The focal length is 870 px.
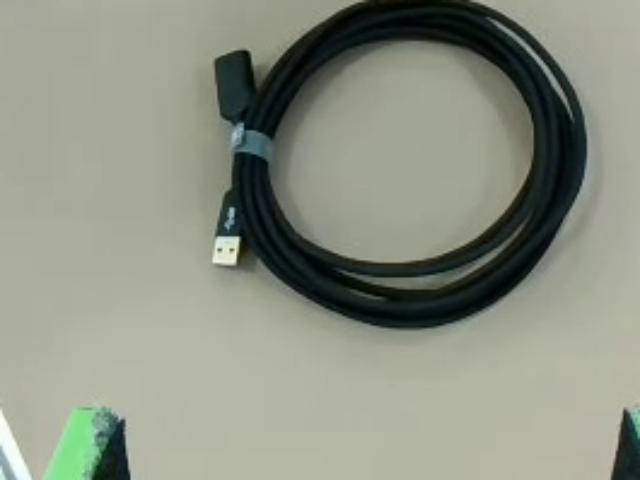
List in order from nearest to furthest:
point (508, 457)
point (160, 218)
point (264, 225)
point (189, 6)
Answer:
1. point (508, 457)
2. point (264, 225)
3. point (160, 218)
4. point (189, 6)

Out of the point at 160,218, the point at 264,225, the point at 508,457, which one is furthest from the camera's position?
the point at 160,218

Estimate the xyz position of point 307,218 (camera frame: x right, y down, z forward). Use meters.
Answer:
(-0.005, -0.010, 0.385)

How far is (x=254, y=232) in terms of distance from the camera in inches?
14.63

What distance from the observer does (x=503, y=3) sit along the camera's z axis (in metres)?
0.399

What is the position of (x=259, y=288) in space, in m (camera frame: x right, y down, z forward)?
(-0.026, 0.021, 0.380)

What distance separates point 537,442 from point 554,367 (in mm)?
32

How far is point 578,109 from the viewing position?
364mm

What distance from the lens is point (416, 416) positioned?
0.358 metres

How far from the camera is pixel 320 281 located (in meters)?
0.364

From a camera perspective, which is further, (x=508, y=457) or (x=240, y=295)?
(x=240, y=295)

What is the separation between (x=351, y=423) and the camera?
0.361 metres

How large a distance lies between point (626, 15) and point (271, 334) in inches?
8.77

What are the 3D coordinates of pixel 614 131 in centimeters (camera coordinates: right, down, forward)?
(13.2, -4.8, 37.6)

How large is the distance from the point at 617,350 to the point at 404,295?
94 mm

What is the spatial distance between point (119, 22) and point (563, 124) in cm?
22.4

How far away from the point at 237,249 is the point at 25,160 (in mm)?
124

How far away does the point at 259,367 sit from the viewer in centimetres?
37.2

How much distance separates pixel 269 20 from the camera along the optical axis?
1.357 feet

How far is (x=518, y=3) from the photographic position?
398mm

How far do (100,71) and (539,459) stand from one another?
0.903ft

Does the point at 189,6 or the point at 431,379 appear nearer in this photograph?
the point at 431,379

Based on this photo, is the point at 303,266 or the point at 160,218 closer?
the point at 303,266
